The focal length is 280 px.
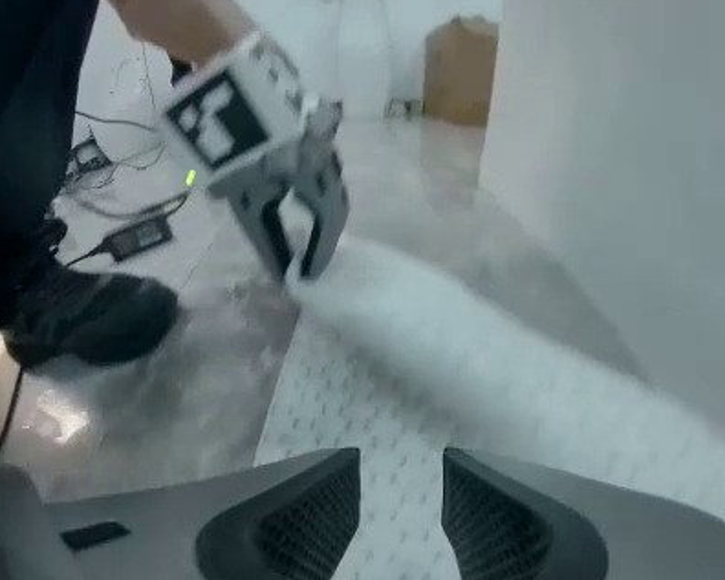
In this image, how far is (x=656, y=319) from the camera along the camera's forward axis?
179 millimetres

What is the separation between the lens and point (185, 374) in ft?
0.698

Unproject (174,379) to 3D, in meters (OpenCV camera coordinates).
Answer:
(-0.162, 0.072, 0.209)

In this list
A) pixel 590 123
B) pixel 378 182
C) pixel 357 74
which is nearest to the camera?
pixel 590 123

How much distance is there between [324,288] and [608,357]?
29.6 cm

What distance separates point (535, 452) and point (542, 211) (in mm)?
373

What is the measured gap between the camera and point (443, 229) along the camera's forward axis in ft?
1.302

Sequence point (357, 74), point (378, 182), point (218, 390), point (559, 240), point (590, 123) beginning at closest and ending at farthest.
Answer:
point (218, 390) < point (590, 123) < point (559, 240) < point (378, 182) < point (357, 74)

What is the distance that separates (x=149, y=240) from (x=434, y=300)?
47.4 cm

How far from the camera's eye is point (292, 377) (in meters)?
0.206

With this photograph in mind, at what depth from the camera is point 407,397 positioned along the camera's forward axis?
0.187m

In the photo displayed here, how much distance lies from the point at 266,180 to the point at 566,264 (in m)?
0.377

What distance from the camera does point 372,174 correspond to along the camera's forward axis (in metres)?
0.628

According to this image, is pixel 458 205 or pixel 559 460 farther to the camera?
pixel 458 205

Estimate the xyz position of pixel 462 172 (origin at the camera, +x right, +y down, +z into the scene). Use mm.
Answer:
(249, -307, 660)

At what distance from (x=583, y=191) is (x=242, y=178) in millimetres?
385

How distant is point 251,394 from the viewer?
197 millimetres

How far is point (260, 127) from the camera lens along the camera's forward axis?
0.154 meters

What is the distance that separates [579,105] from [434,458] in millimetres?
445

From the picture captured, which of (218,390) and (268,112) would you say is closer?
(268,112)

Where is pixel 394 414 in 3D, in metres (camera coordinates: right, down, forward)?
(0.021, 0.086, 0.177)

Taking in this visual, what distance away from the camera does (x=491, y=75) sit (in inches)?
54.63

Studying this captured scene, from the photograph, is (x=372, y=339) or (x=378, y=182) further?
(x=378, y=182)
